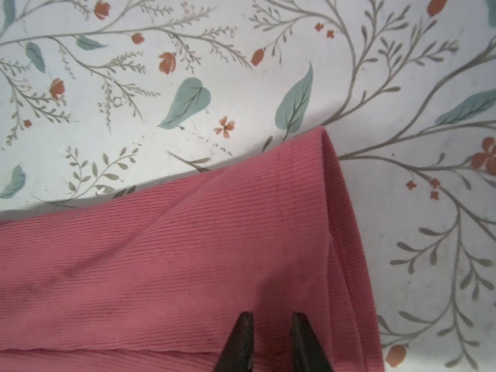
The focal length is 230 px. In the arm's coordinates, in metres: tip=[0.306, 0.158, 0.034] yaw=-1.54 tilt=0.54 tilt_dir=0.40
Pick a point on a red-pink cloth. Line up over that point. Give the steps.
Red-pink cloth: pixel (100, 298)
Spot straight below the gripper: (275, 315)
Gap right in the picture ≈ -0.095 m
Gap up in the picture ≈ 0.001 m
Picture right, in the arm's axes = (cos(yaw), sin(yaw)) = (cos(-1.54), sin(-1.54)) = (0.031, -1.000)
Picture up, in the arm's axes = (-sin(yaw), cos(yaw)) = (1.000, 0.031)
Move = gap right * picture right + gap up * picture up = -0.095 * (0.031, -1.000) + 0.001 * (1.000, 0.031) = (-0.002, 0.095) m
Goal = tip + move = (0.306, 0.158) + (-0.002, 0.095) = (0.304, 0.253) m
Length of the move = sqrt((-0.002)^2 + 0.095^2) = 0.095 m
Lined up already (within 0.02 m)? 0.095 >= 0.02, so no
